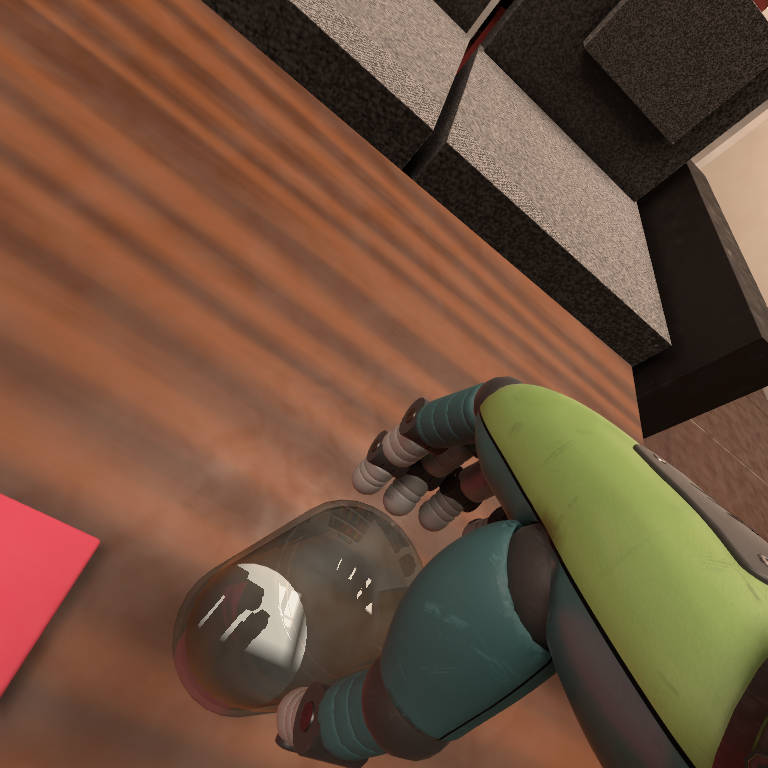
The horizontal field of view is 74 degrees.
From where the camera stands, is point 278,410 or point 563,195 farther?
point 563,195

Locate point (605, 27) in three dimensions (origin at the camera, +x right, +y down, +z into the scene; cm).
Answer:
(52.5, -84.5, 121.3)

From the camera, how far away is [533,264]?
1.05 m

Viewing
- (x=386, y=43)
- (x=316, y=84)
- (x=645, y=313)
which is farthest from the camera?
(x=645, y=313)

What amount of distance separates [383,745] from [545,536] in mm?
59

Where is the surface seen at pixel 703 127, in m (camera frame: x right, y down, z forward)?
(0.850, -0.682, 1.361)

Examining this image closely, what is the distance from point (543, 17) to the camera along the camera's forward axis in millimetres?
1269

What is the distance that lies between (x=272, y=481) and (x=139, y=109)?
29.0 cm

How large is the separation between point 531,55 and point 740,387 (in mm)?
970

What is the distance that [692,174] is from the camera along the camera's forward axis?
146.4 cm

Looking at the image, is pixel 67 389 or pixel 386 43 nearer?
pixel 67 389

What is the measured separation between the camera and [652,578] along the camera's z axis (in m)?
0.07

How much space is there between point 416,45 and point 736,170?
2.07m

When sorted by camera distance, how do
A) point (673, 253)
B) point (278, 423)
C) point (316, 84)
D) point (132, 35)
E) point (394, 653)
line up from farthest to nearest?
point (673, 253)
point (316, 84)
point (132, 35)
point (278, 423)
point (394, 653)

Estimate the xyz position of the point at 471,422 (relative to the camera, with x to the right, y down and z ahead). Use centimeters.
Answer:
(2.5, 1.1, 14.8)

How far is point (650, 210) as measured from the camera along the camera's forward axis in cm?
152.9

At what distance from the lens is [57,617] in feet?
0.68

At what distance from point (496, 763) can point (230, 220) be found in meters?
0.39

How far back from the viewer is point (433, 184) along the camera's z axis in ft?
3.19

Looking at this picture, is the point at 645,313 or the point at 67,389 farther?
the point at 645,313

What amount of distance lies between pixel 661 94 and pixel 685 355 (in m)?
0.69

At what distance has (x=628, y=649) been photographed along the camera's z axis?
0.07m

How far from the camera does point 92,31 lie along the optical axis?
1.250 feet
